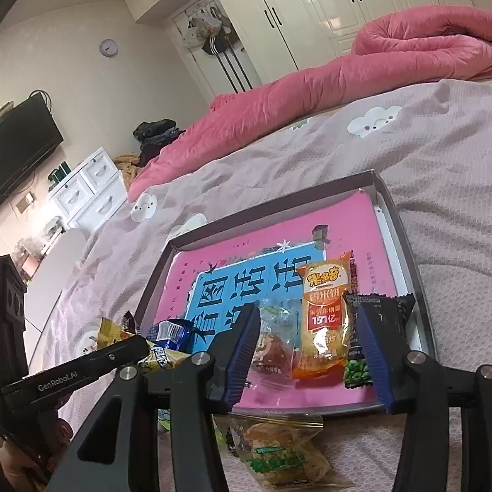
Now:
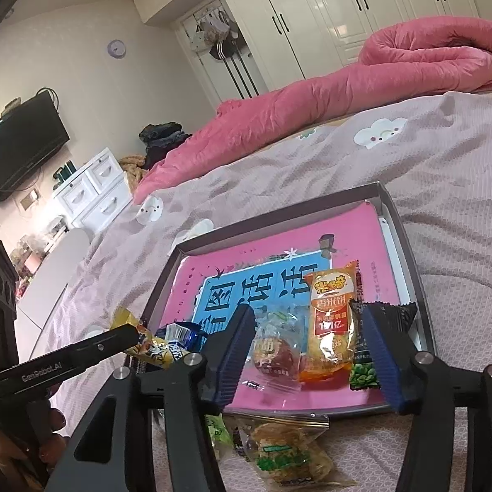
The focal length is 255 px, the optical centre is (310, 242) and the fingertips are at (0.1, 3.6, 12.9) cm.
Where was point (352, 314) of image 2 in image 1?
[346, 307]
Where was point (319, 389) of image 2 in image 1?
[314, 386]
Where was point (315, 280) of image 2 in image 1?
[308, 273]
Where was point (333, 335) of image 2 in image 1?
[326, 329]
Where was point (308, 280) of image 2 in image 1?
[301, 272]
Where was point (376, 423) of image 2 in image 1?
[374, 422]
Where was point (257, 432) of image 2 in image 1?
[249, 433]
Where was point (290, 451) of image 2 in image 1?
[284, 453]
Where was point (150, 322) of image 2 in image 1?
[143, 320]
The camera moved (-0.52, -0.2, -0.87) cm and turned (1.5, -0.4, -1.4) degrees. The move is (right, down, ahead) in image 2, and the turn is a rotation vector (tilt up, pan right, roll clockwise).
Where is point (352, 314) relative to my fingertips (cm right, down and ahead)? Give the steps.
Match in image 1: (346, 307)
Lens distortion: small
With the camera's turn undone = (346, 307) rotated by (-1.5, 0.4, 1.4) degrees = (346, 315)
Parallax in x = 346 − 352 = -6 px, too small to triangulate
Estimated depth ≈ 17.5 cm
Right of the camera ≈ 3.0 cm
Down from the camera ≈ 5.1 cm
From the fingertips = (right, down, depth) − fingertips = (3.0, 5.1, 17.5) − (0.1, 3.6, 12.9) = (2.9, 1.5, 4.6) cm
Would the fingertips close on that exact spot? no
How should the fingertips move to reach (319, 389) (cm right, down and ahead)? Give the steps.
Match in image 1: (314, 386)
Lens distortion: too large to triangulate
Estimated depth ≈ 16.4 cm
Right of the camera ≈ 0.6 cm
Down from the camera ≈ 10.7 cm
From the fingertips = (right, down, depth) − fingertips = (0.6, 10.7, 16.4) − (0.1, 3.6, 12.9) = (0.5, 7.1, 3.5) cm
Would the fingertips close on that exact spot? no
